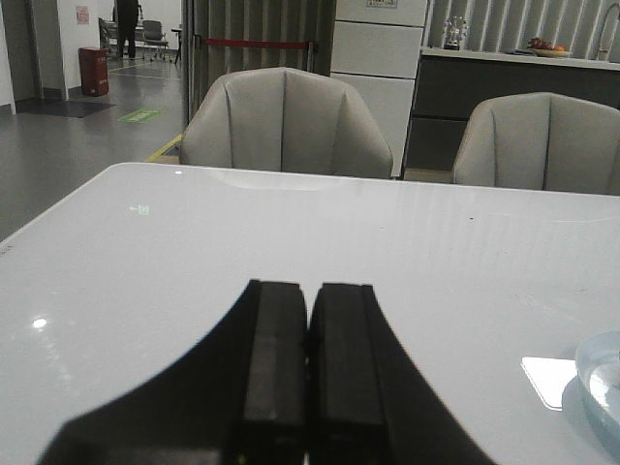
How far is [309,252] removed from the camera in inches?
23.63

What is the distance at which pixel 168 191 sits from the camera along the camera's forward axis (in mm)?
778

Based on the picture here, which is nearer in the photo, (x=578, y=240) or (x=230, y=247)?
(x=230, y=247)

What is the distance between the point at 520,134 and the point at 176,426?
114.0cm

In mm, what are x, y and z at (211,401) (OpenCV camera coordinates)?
(-15, 28, 71)

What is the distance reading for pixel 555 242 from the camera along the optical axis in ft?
2.25

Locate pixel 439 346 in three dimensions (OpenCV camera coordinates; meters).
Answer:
(0.116, 0.123, 0.432)

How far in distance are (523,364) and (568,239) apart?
1.170ft

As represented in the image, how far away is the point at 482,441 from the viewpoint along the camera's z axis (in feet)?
1.09

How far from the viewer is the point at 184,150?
1036 millimetres

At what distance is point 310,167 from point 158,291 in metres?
0.71

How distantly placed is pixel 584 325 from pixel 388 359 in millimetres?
483

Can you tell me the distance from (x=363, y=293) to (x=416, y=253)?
525 mm

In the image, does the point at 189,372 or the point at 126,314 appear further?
the point at 126,314

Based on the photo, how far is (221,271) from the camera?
1.756 ft

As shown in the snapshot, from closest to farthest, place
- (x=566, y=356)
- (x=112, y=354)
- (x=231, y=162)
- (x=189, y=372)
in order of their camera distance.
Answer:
1. (x=189, y=372)
2. (x=112, y=354)
3. (x=566, y=356)
4. (x=231, y=162)

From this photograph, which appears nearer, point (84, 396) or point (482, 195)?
point (84, 396)

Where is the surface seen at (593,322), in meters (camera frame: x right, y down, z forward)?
(0.289, 0.114, 0.490)

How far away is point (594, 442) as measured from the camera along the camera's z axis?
0.34m

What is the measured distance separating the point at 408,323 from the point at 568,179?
2.617 ft

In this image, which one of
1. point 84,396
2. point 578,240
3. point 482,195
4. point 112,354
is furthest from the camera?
point 482,195

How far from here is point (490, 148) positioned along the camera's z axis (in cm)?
105.5

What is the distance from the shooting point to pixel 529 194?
90.6 centimetres
